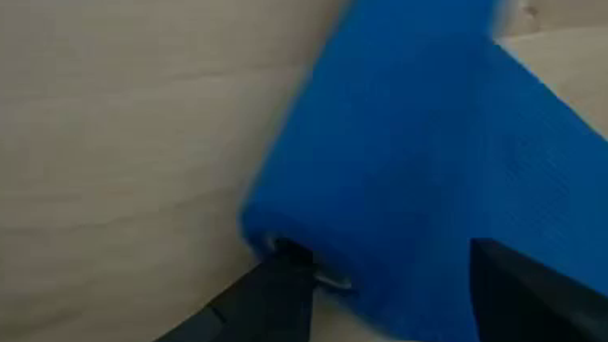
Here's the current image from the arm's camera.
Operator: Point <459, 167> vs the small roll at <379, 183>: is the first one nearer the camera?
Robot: No
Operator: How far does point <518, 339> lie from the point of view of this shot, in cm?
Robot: 7.9 centimetres
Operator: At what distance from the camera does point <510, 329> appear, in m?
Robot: 0.081 metres
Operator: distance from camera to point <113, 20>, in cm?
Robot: 12.7 centimetres
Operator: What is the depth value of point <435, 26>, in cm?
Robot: 13.0 centimetres
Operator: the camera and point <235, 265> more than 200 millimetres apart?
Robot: No
